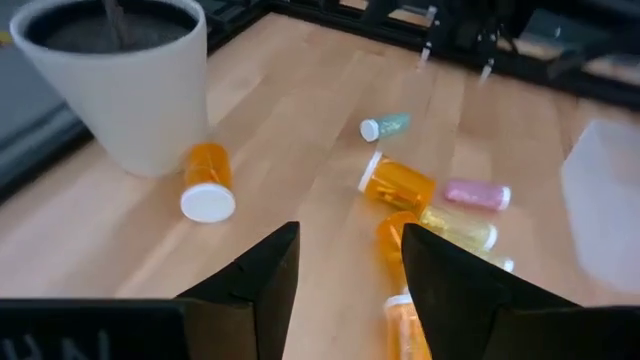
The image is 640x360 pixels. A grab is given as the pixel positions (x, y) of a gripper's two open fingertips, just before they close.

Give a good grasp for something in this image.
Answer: [[369, 116], [403, 146]]

